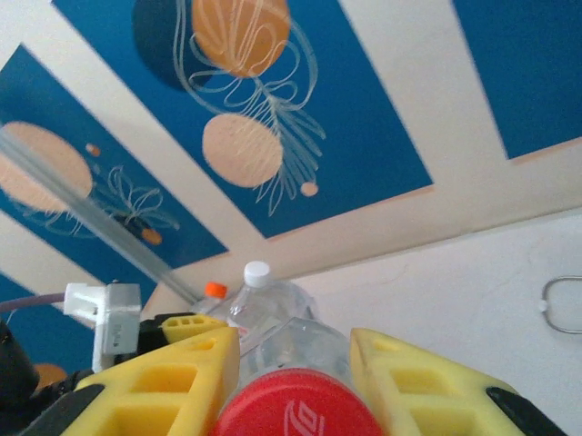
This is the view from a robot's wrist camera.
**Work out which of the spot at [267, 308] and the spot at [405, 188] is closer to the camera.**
spot at [267, 308]

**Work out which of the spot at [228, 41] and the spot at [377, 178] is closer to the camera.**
spot at [228, 41]

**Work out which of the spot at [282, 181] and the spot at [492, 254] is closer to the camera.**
spot at [492, 254]

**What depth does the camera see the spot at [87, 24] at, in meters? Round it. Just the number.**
0.60

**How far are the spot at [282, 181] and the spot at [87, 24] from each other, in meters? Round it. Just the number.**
0.44

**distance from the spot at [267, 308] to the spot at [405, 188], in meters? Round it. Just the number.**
0.39

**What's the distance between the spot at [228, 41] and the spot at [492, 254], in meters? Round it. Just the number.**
0.58

